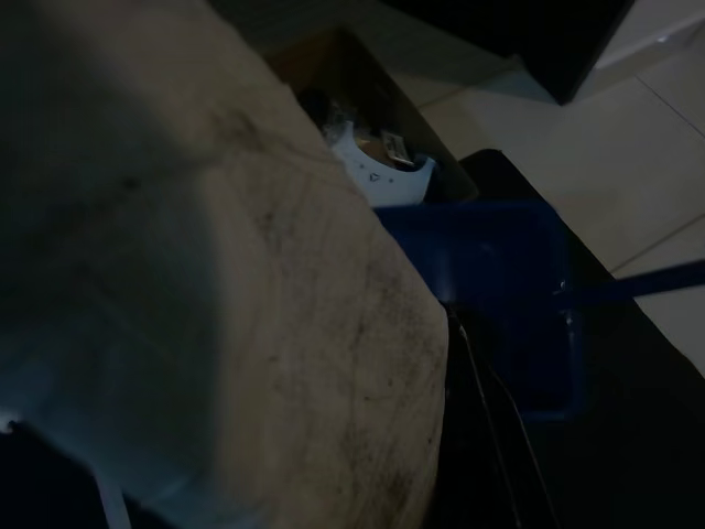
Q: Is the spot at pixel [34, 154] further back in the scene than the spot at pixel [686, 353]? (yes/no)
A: no
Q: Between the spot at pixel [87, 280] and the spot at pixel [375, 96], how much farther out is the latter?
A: 0.59 meters
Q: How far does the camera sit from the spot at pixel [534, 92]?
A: 0.79 meters
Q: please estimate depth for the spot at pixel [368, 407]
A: 0.06 meters
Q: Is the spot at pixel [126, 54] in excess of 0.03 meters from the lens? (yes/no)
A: yes
